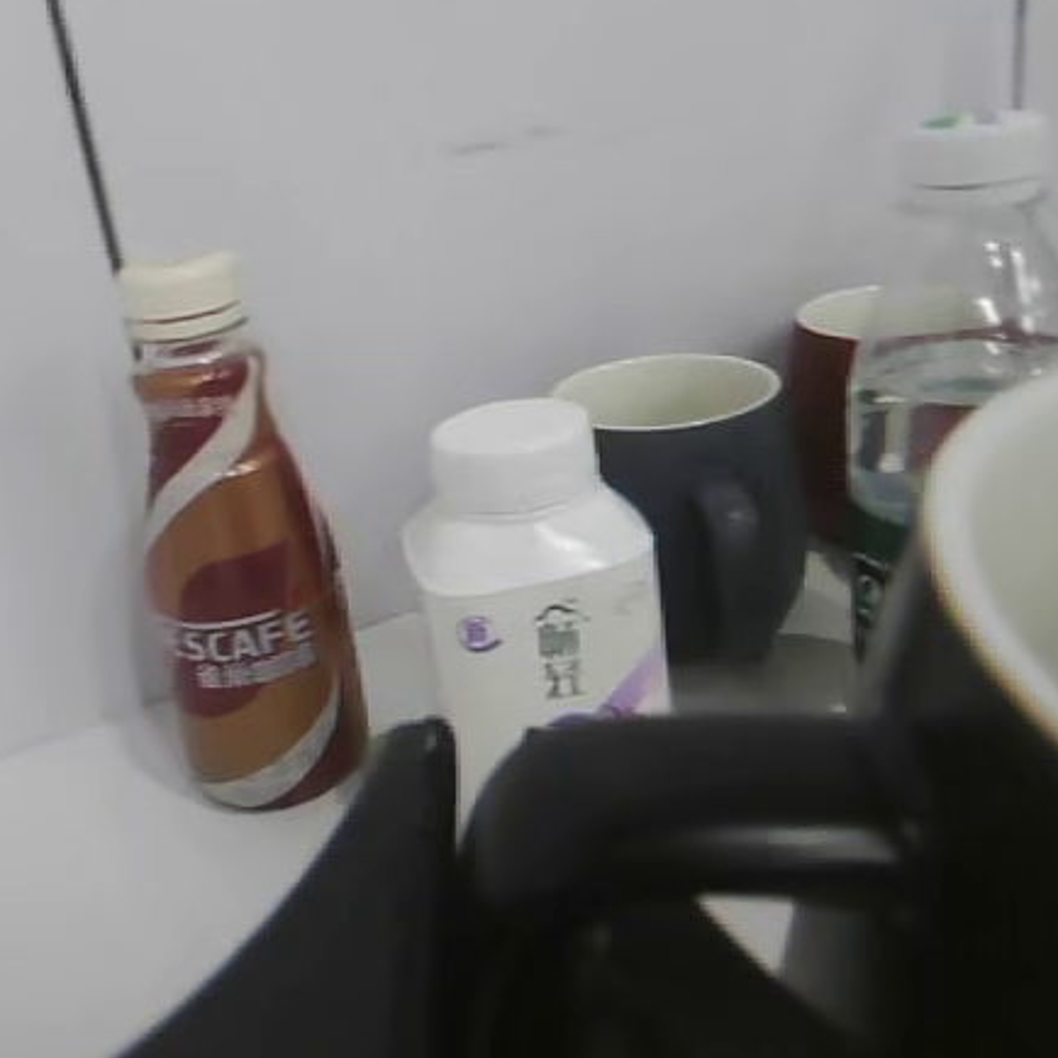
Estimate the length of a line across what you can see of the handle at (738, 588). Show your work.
Actual size: about 5.4 cm
Opposite edges: (721, 478), (749, 659)
Apparent size = sqrt((749 - 721)^2 + (659 - 478)^2) = 183 px
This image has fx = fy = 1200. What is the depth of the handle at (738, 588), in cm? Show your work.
Depth = focal length * actual size / apparent size = 1200 * 5.4 / 183 = 35.4 cm
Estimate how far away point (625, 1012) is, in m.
0.07
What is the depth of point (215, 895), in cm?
32.3
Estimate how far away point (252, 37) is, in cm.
38.2
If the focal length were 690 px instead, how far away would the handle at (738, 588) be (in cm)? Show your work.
Depth = focal length * actual size / apparent size = 690 * 5.4 / 183 = 20.4 cm
